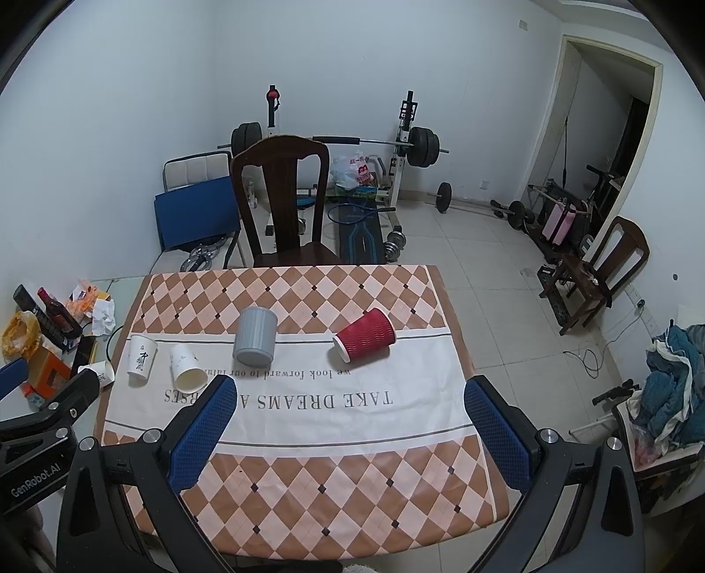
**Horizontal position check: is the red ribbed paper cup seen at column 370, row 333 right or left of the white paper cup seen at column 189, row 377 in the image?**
right

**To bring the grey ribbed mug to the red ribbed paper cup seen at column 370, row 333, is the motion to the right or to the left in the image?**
right

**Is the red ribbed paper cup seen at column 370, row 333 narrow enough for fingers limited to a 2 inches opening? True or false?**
false

